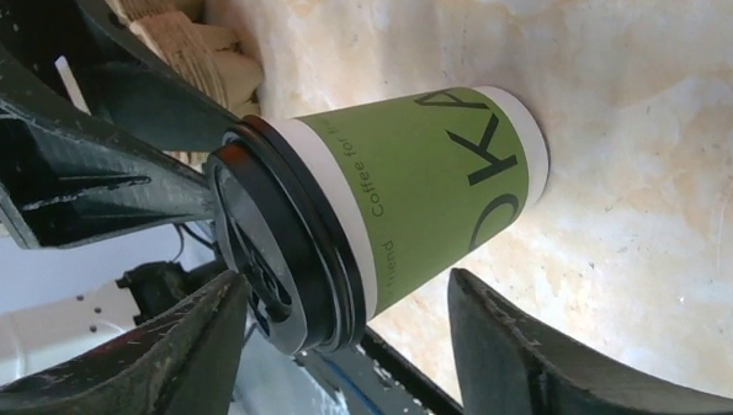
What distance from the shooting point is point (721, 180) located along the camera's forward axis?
16.9cm

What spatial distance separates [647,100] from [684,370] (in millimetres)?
106

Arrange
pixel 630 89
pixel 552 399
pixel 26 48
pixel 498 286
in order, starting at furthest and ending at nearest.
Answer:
pixel 498 286 → pixel 26 48 → pixel 630 89 → pixel 552 399

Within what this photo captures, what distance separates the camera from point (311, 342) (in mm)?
175

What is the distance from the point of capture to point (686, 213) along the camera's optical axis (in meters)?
0.183

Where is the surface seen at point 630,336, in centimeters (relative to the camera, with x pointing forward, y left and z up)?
(22.1, -10.9, -5.4)

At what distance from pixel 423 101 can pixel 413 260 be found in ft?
0.210

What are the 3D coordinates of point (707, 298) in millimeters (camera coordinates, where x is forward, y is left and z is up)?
(187, -120, -32)

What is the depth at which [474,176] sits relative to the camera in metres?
0.190

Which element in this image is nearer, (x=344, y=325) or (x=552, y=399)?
(x=552, y=399)

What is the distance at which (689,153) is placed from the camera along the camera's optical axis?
6.86 inches

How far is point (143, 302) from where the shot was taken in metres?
0.548

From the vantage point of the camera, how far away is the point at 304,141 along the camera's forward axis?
0.167 metres

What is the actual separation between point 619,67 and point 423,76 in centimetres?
10.5

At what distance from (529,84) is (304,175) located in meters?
0.110

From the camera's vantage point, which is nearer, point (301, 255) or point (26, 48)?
point (301, 255)

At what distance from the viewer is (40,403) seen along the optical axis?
58 mm

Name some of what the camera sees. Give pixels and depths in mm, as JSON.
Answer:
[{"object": "cup", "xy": [431, 189], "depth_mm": 178}]
